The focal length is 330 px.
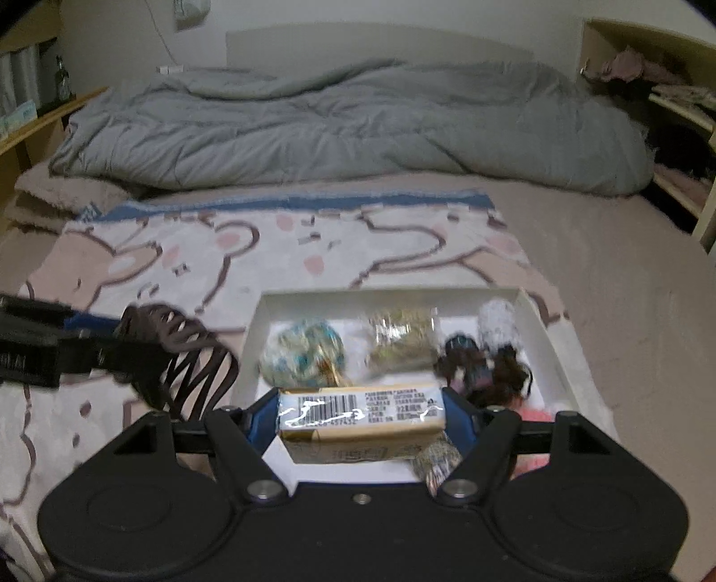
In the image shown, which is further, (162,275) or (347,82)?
(347,82)

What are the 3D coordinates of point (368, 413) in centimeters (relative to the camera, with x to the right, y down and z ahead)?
(0.1, 3.8, 12.2)

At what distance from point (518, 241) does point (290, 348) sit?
447 millimetres

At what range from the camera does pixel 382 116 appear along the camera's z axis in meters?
0.71

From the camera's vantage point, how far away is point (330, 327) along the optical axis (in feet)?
1.18

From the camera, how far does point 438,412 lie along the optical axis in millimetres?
122

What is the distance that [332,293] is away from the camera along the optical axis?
0.38m

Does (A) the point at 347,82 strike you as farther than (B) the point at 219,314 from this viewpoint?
Yes

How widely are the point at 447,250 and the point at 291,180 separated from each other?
1.378 ft

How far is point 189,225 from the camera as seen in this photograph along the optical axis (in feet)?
1.79

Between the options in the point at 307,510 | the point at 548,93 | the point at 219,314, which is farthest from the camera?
the point at 548,93

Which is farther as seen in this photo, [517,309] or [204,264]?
[204,264]

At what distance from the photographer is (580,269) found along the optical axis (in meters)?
0.51

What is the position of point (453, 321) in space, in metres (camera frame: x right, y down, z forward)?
(0.108, 0.011, 0.400)

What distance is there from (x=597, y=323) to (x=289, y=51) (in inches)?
48.14

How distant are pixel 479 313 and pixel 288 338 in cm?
22.1

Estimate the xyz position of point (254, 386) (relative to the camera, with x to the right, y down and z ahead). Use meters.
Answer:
(-0.114, 0.077, 0.326)

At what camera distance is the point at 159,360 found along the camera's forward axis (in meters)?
0.15

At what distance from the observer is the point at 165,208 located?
24.11 inches

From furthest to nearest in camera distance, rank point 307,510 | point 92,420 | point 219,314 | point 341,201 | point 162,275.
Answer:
point 341,201 > point 162,275 > point 219,314 > point 92,420 > point 307,510

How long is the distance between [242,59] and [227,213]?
2.701 feet

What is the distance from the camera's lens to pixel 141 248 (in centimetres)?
51.5

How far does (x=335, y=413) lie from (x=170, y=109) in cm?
100.7
